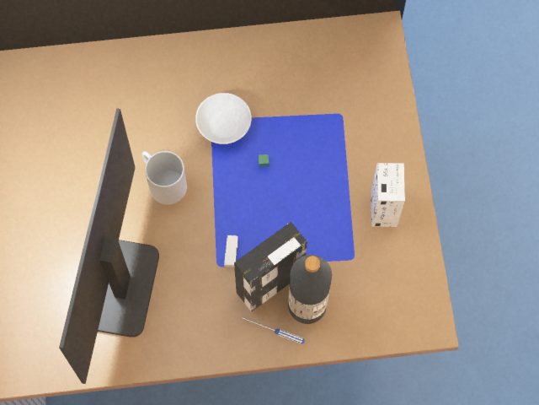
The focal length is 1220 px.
Query: What depth would a depth sensor at the camera report for the bottle @ column 309, row 288? [feet] No need to be exact.
Result: 8
Query: How far back from the lens is the spot at column 344, row 230? [feet] No need to be exact.
Result: 9
Query: what's the real distance the spot at column 295, row 305 to the box @ column 387, row 195
[feet] No need to be exact.
Result: 1
